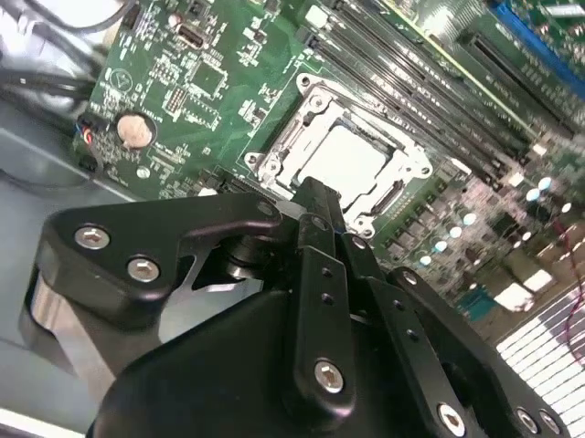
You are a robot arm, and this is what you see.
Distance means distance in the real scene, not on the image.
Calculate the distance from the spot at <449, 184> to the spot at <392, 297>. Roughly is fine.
Roughly 16 cm
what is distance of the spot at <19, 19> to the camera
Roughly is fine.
Roughly 20 cm
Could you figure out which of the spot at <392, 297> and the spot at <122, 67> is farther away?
The spot at <122, 67>
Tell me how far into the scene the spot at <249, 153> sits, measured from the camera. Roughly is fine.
Roughly 22 cm
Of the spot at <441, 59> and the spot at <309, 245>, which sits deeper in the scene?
The spot at <441, 59>
